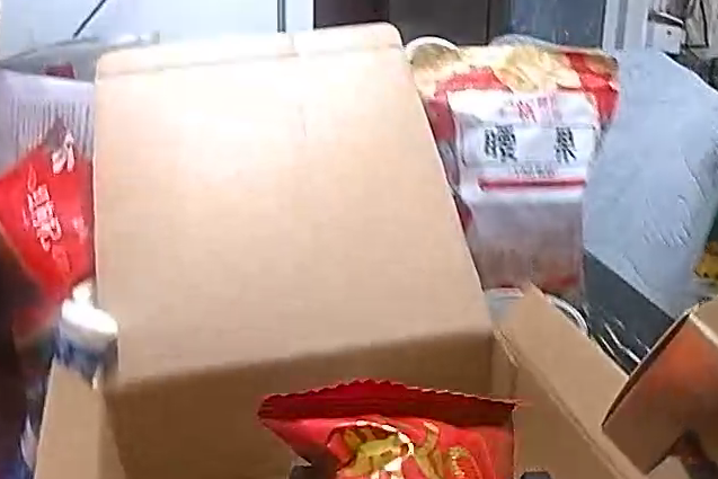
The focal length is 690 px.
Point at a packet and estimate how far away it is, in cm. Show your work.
Pixel: (519, 117)
Endpoints: (491, 288), (518, 44)
Size in the image = √((518 - 491)² + (288 - 44)²) = 245 px
Actual size ≈ 20.0 cm
Distance from the camera = focal length · actual size / size in the image = 690 · 20.0 / 245 = 56.3 cm
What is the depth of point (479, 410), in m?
0.124
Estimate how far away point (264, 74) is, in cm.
45.9
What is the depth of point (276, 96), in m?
0.453
